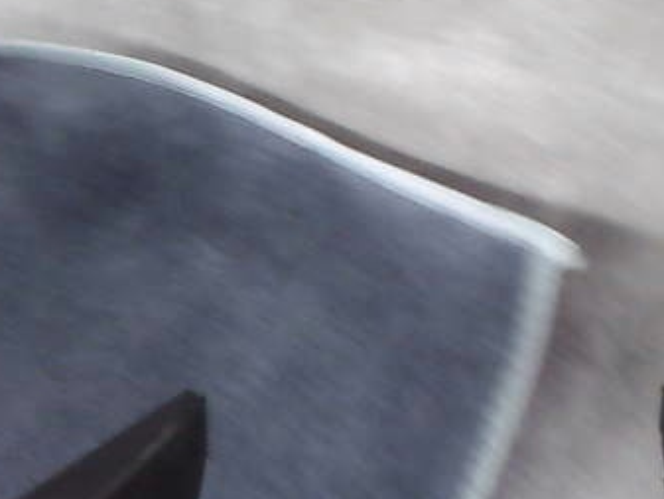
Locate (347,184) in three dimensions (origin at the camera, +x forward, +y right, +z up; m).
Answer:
(0.256, 0.004, 0.019)

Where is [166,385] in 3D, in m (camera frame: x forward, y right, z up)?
(0.268, -0.047, -0.039)

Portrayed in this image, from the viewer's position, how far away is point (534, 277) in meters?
0.22

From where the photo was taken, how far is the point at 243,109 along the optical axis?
0.28 meters

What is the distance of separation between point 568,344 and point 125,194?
16.1cm

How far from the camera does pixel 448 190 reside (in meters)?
0.23

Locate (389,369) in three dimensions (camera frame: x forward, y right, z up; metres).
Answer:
(0.231, 0.015, -0.031)

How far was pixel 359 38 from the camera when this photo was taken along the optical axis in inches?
10.73

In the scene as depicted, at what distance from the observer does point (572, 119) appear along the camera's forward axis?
0.23 meters

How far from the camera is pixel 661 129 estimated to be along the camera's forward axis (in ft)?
0.69

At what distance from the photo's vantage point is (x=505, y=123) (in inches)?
9.26

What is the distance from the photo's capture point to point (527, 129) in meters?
0.23

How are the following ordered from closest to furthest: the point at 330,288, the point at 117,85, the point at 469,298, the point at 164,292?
the point at 469,298
the point at 330,288
the point at 164,292
the point at 117,85

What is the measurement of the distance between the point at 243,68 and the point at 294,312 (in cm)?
9.0

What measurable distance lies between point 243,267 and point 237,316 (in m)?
0.01

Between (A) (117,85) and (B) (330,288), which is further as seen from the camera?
(A) (117,85)

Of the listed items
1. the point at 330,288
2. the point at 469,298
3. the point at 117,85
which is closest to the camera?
the point at 469,298

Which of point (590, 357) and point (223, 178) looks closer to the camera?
point (590, 357)

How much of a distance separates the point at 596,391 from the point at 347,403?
66 millimetres

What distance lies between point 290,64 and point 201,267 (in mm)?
70

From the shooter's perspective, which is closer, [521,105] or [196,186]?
[521,105]

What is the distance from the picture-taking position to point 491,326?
0.22m
